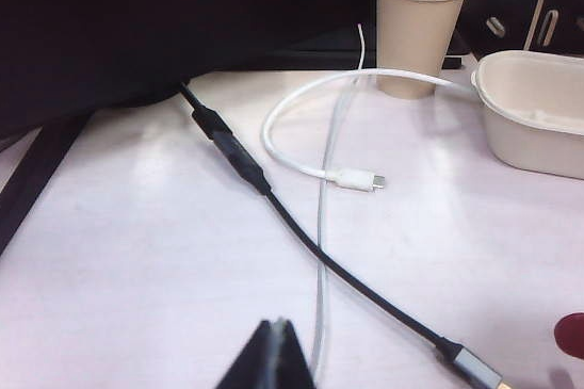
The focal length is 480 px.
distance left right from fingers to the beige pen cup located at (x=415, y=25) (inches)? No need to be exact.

right: 3 in

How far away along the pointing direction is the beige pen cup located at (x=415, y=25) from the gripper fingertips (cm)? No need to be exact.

~30 cm

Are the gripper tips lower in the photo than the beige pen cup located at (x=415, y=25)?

yes

